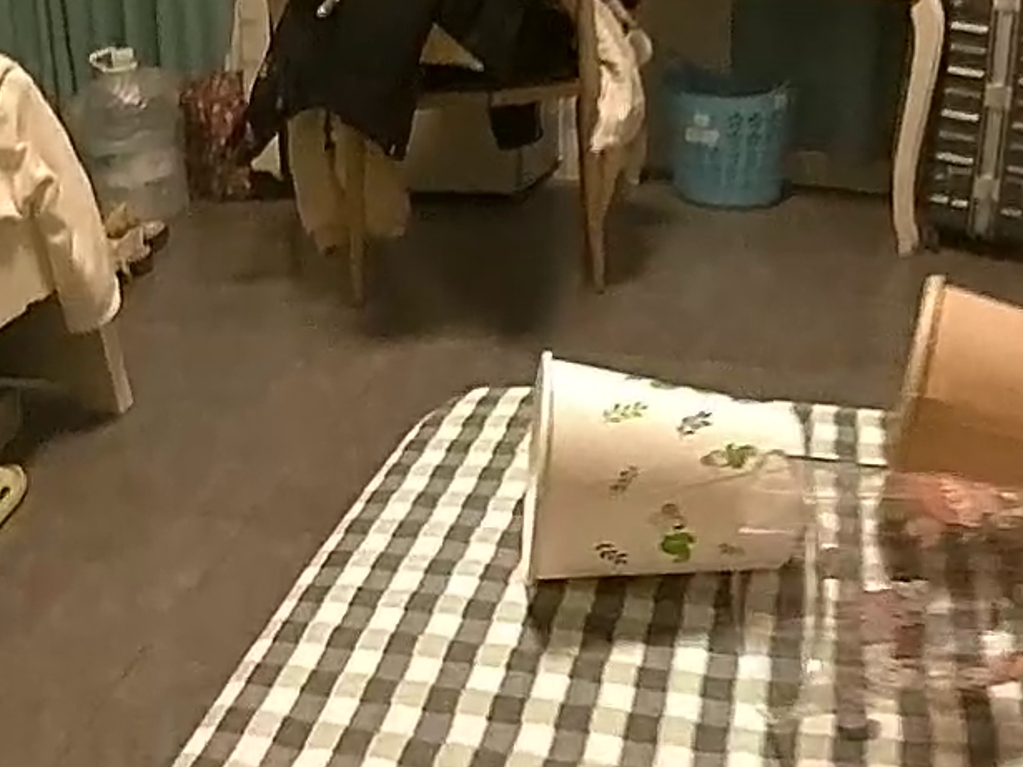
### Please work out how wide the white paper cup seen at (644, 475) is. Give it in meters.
0.056

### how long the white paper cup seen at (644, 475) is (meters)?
0.078

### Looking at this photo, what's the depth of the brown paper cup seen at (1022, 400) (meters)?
0.299

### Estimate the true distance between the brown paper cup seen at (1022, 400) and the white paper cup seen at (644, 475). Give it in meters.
0.119

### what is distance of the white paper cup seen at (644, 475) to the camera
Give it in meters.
0.289

